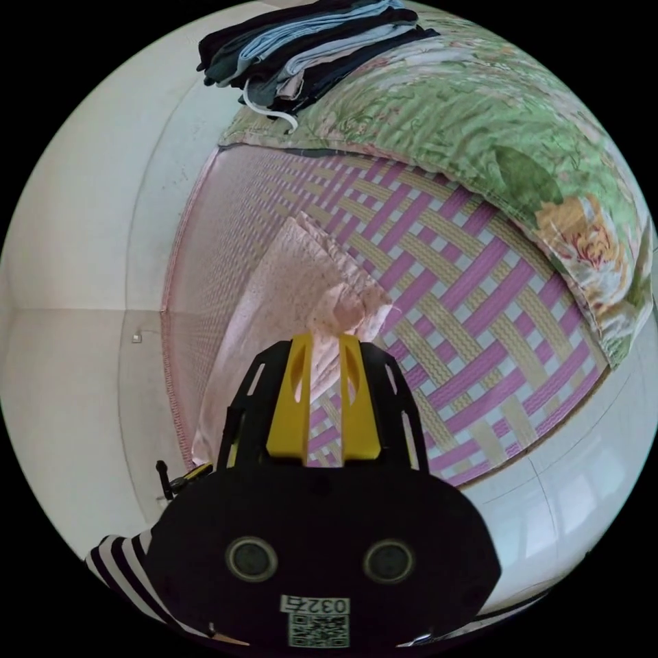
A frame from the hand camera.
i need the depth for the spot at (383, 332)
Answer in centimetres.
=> 17.6 centimetres
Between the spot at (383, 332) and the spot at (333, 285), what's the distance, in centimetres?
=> 7.6 centimetres
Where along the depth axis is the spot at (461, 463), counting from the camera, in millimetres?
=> 127 millimetres
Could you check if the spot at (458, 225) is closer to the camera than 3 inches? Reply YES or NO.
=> NO
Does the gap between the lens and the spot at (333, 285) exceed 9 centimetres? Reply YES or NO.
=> YES
